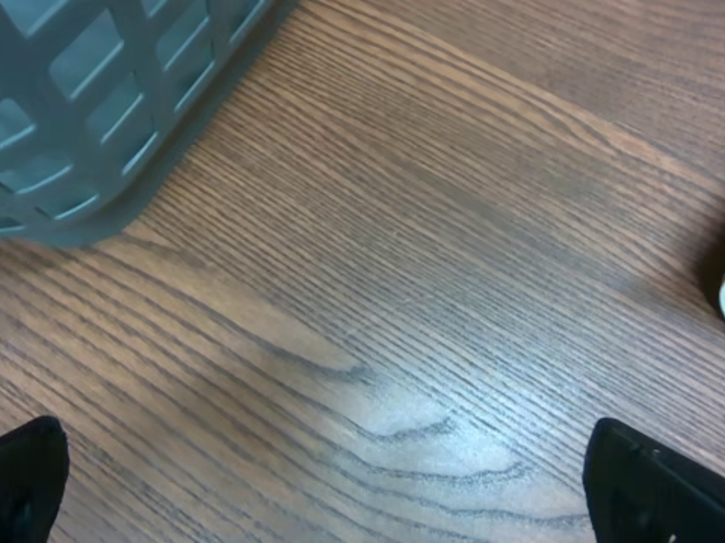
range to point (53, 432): 8.6cm
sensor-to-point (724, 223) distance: 23.0cm
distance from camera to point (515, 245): 21.8cm
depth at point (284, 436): 18.3cm
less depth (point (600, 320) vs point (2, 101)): Point (2, 101)
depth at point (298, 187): 21.8cm
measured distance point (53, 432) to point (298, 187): 15.0cm
